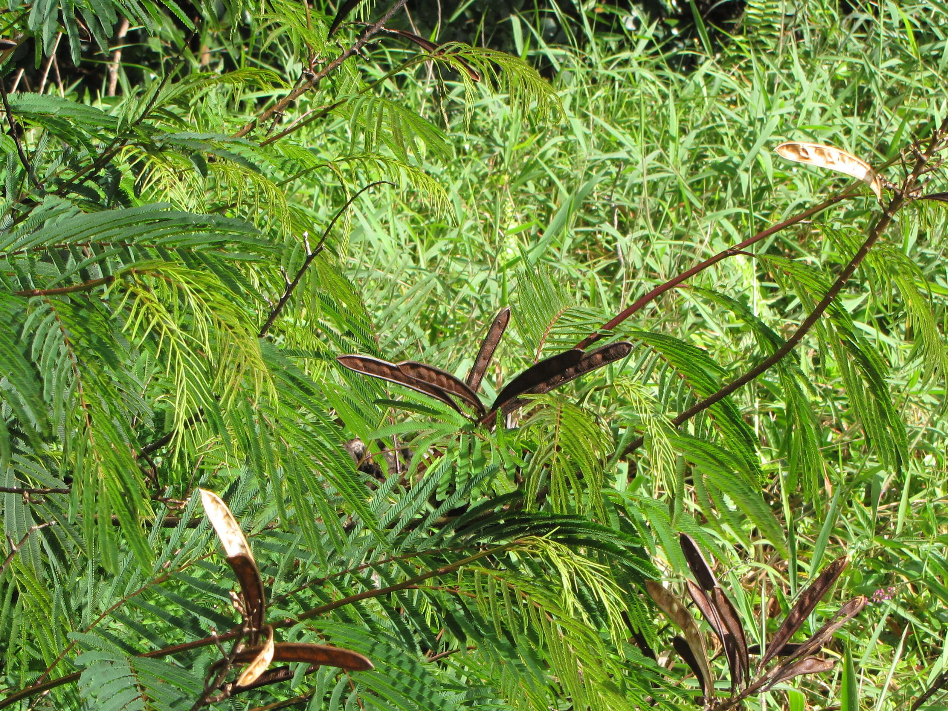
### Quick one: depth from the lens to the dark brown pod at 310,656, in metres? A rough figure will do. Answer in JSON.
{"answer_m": 1.00}

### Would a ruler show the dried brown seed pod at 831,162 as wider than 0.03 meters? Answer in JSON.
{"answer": false}

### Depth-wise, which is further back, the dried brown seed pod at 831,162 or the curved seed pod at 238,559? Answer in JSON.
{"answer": "dried brown seed pod"}

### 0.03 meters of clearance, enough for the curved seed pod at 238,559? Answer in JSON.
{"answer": true}

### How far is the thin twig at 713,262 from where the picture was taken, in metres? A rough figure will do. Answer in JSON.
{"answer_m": 1.18}

